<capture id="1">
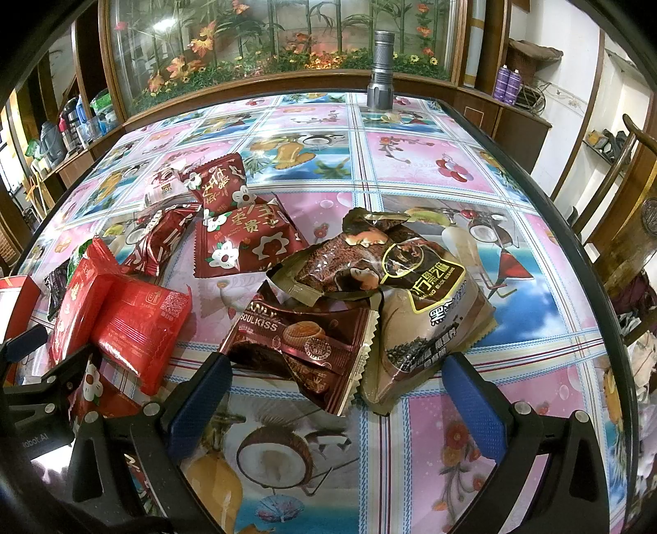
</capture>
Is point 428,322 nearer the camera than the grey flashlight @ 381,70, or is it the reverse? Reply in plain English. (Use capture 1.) Pretty sure it's point 428,322.
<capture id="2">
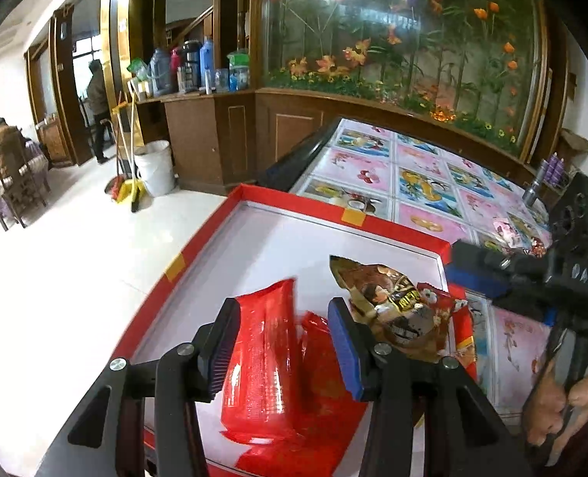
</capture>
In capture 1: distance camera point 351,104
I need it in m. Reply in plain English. Looks like 0.373 metres.
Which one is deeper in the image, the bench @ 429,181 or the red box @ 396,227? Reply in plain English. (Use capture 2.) The bench, I'd say.
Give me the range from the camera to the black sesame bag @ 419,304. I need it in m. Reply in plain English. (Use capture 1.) 0.098 metres.
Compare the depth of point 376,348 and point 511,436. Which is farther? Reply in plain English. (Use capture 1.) It would be point 376,348.
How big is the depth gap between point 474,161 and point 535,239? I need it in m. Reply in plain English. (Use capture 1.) Looks like 0.077 metres.
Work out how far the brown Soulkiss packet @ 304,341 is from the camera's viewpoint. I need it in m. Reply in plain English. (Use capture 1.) Roughly 0.098 metres.
